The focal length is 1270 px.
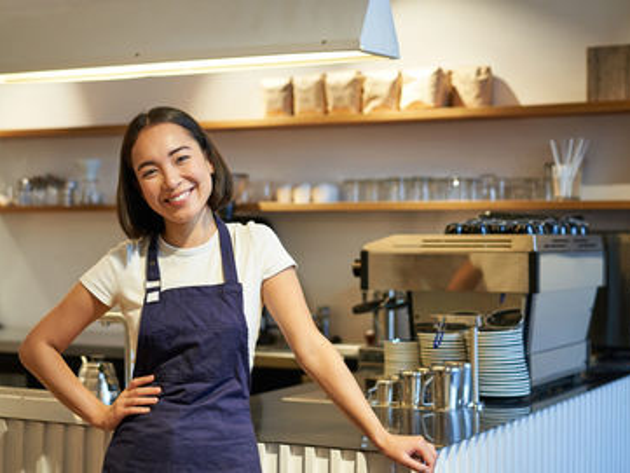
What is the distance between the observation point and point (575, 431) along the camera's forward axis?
10.8 feet

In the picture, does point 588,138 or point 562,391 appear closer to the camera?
point 562,391

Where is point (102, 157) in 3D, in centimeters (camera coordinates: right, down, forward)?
(-104, -38, 615)

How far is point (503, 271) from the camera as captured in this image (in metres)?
3.39

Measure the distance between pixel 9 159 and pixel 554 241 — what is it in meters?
3.66

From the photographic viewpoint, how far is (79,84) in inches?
246

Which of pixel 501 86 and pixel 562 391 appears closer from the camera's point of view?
pixel 562 391

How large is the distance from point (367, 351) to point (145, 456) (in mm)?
1879

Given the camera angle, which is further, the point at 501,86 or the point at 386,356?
the point at 501,86

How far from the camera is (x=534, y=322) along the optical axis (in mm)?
3450

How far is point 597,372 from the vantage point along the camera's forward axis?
391 centimetres

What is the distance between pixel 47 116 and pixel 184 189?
14.3 ft

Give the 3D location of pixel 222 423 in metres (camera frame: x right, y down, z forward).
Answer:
(-0.16, 0.33, 2.22)

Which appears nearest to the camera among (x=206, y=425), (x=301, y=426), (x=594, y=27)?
(x=206, y=425)

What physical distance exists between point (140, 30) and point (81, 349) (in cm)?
293

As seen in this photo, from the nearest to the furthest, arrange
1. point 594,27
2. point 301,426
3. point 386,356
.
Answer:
point 301,426 < point 386,356 < point 594,27

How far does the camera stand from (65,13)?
3.09m

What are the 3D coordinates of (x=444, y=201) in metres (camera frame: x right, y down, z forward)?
(0.52, -0.14, 5.13)

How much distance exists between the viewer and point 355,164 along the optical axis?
5.54 metres

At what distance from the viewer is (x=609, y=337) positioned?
4.44m

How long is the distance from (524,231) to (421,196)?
64.4 inches

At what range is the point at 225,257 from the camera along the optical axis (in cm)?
224

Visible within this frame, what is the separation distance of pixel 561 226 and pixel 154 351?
1875mm
